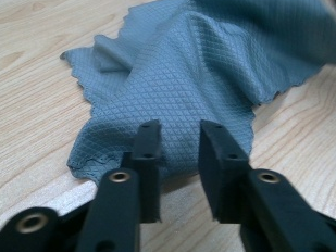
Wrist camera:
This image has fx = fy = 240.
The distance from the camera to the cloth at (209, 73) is 134 millimeters.
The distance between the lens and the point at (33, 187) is 112 millimeters.
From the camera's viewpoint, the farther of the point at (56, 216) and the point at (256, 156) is the point at (256, 156).
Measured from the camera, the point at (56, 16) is 204 millimeters away.
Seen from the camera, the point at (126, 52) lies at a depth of 162 millimeters.
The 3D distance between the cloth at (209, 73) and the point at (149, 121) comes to 58 millimeters.
